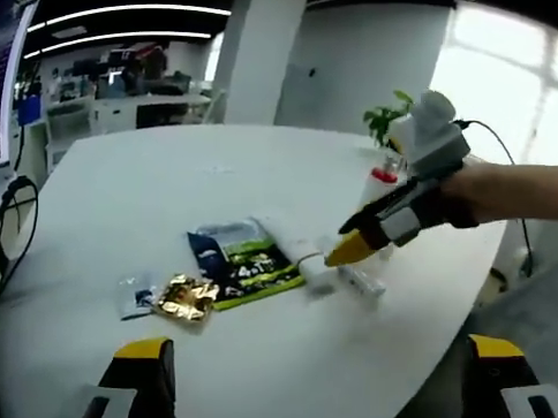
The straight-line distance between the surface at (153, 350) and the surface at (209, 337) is 0.15 metres.
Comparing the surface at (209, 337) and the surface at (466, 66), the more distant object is the surface at (466, 66).
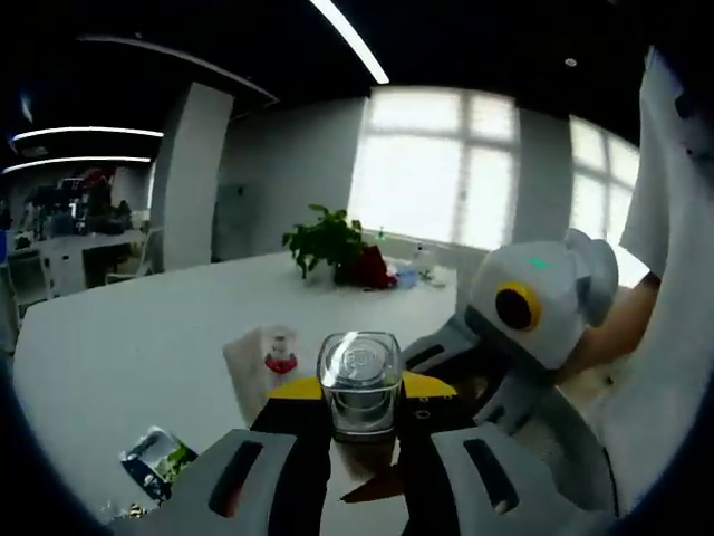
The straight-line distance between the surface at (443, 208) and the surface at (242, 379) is 2.41 metres.
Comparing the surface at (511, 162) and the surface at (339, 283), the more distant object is the surface at (511, 162).
